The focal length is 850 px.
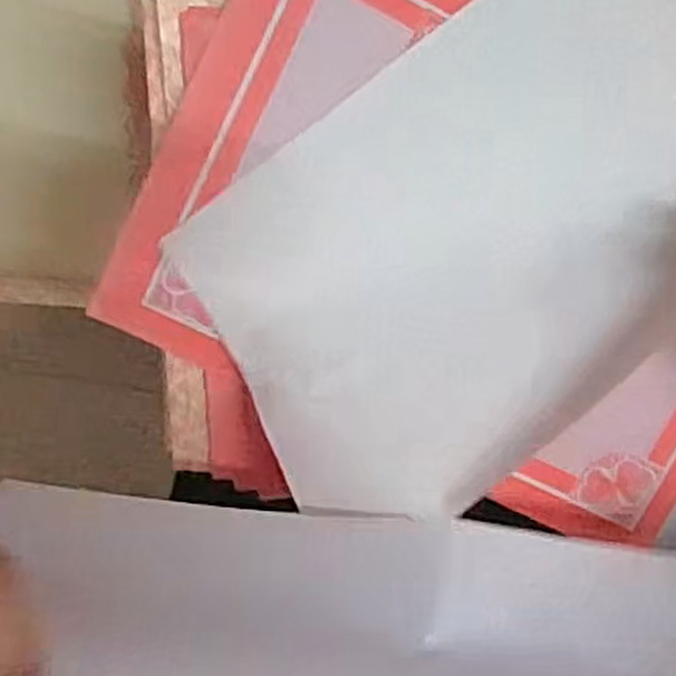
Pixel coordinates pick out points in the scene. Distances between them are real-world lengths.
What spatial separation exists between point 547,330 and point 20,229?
411 millimetres

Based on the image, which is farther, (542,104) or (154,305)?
(154,305)

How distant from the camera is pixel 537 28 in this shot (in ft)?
1.097

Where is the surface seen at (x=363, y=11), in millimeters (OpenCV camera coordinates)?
(11, -133, 343)

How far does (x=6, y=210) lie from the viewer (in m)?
0.617

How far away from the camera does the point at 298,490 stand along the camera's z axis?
0.347 m

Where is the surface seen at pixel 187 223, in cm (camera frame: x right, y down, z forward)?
(-6.0, -4.9, 37.0)

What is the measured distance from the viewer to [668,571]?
1.065 ft

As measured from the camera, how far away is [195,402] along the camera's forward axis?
0.397 metres

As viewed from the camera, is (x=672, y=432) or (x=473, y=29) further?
(x=672, y=432)

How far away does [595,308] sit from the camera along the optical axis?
1.128 feet

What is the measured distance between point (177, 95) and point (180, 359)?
4.48 inches

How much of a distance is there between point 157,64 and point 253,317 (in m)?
0.111

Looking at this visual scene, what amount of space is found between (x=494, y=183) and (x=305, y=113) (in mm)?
84

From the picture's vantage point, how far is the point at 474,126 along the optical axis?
34.7cm

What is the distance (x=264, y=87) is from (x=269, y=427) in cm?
14.0

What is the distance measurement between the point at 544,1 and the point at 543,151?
6.0 cm

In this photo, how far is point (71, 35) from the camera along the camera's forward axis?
600 mm

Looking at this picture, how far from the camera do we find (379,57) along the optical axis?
34.8cm

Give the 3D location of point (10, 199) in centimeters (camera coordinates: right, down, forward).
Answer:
(-21.5, -9.5, 61.7)
